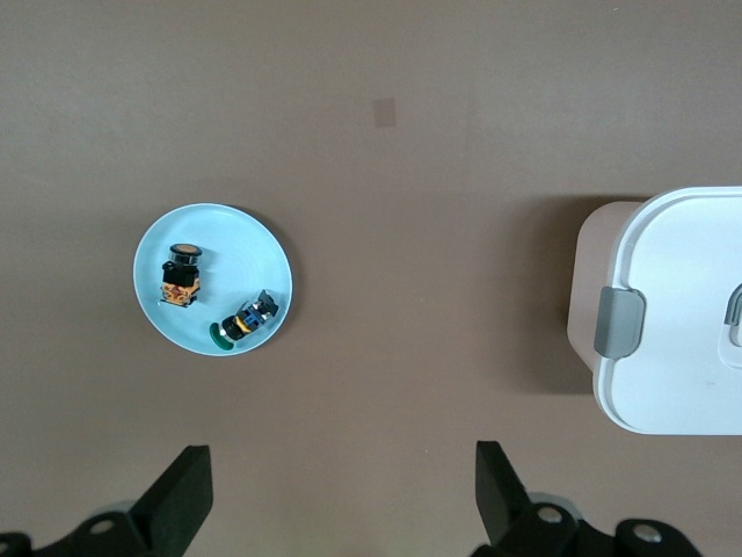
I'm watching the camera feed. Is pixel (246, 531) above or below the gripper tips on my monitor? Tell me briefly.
In the photo, pixel (246, 531) is below the gripper tips.

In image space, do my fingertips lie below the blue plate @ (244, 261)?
Yes.

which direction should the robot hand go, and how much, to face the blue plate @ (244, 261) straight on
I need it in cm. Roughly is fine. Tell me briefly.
15 cm to the left and 6 cm up, roughly.

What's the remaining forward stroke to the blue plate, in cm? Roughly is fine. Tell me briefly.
Estimated 38 cm.

